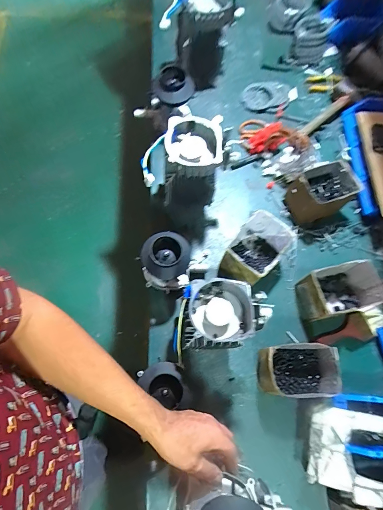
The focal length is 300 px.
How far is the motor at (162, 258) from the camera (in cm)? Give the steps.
Edge pixels: (167, 231), (167, 293)
True span ≈ 14.4 cm
Span in pixels = 293 - 231 = 62 px
Depth = focal length * true span / span in pixels = 300 * 14.4 / 62 = 69.7 cm
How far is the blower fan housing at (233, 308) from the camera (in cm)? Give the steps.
Edge pixels: (184, 312), (273, 312)
True span ≈ 16.8 cm
Span in pixels = 273 - 184 = 89 px
Depth = focal length * true span / span in pixels = 300 * 16.8 / 89 = 56.6 cm
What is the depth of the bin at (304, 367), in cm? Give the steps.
Edge pixels: (256, 372), (340, 369)
True span ≈ 18.4 cm
Span in pixels = sqrt((340 - 256)^2 + (372 - 369)^2) = 84 px
Depth = focal length * true span / span in pixels = 300 * 18.4 / 84 = 65.7 cm
